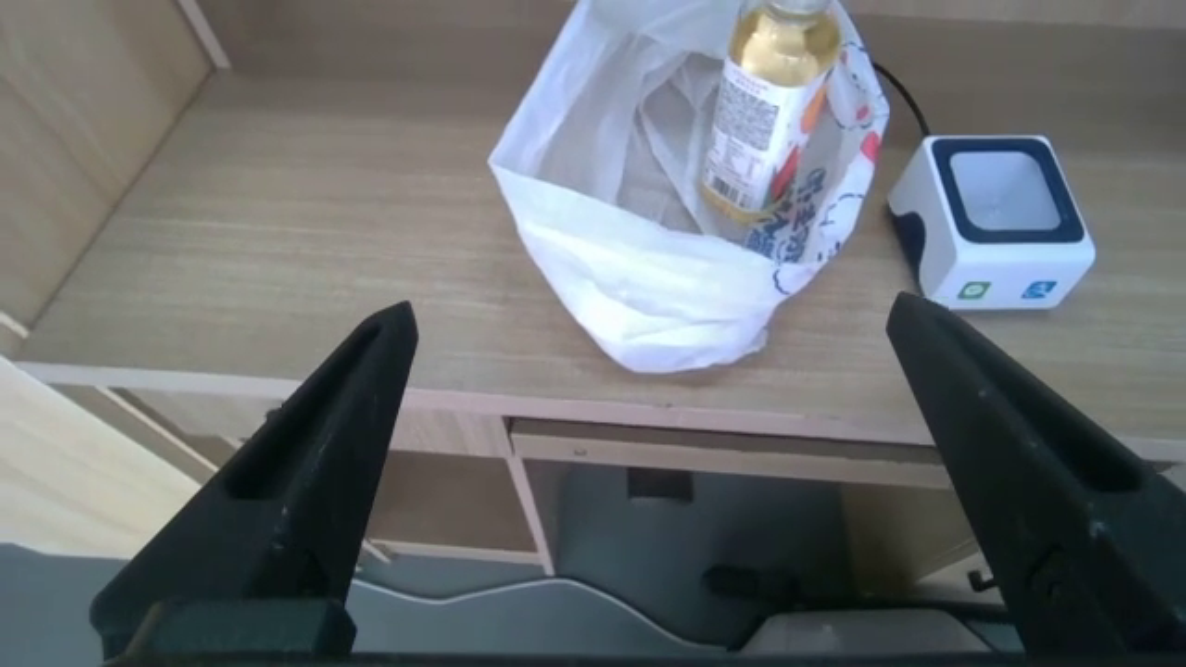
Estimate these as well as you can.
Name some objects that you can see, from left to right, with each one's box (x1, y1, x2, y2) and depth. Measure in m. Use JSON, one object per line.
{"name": "white plastic bag", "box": [489, 0, 890, 372], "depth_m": 0.476}
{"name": "clear bottle", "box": [700, 0, 841, 224], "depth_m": 0.366}

